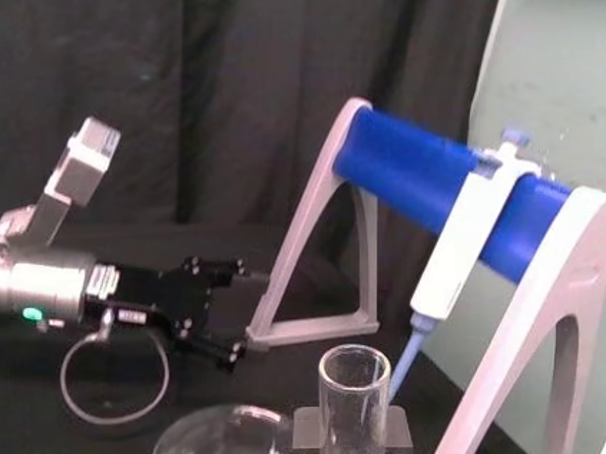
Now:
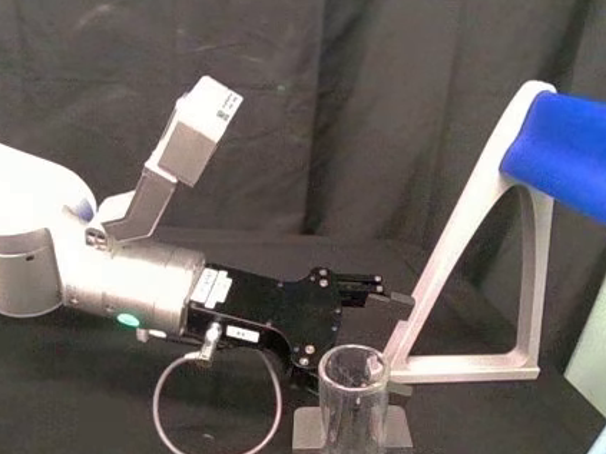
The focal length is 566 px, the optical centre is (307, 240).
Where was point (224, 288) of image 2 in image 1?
[113, 281]
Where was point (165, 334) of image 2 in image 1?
[64, 323]
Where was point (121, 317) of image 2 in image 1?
[25, 313]
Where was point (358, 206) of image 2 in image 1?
[227, 195]
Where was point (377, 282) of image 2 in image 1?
[239, 265]
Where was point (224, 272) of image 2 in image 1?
[112, 267]
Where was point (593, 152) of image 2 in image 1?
[394, 159]
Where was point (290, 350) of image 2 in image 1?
[171, 326]
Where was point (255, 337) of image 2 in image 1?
[143, 318]
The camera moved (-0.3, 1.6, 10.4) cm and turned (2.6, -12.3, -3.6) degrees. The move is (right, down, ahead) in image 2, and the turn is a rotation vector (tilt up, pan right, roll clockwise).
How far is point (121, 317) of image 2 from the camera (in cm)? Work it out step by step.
In image 1: (25, 313)
Lens distortion: small
With the camera's turn undone = (25, 313) rotated by (-2.6, 12.3, 3.6) degrees = (158, 320)
Disparity in x = 158 − 121 = 37 px
Pixels from centre = 158 − 307 = -149 px
Depth = (focal length × move right − pixels from centre × move ahead) ÷ disparity = (566 × (-0.3) − (-149) × 10.4) ÷ 37 = (-169.8 − (-1549.6)) ÷ 37 = 1379.8 ÷ 37 = 37.3 cm
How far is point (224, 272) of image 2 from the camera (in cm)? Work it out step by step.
In image 1: (112, 267)
Lens distortion: small
With the camera's turn undone = (112, 267) rotated by (-2.6, 12.3, 3.6) degrees = (238, 283)
Disparity in x = 238 − 224 = 14 px
Pixels from centre = 238 − 307 = -69 px
Depth = (focal length × move right − pixels from centre × move ahead) ÷ disparity = (566 × (-0.3) − (-69) × 10.4) ÷ 14 = (-169.8 − (-717.6)) ÷ 14 = 547.8 ÷ 14 = 39.1 cm
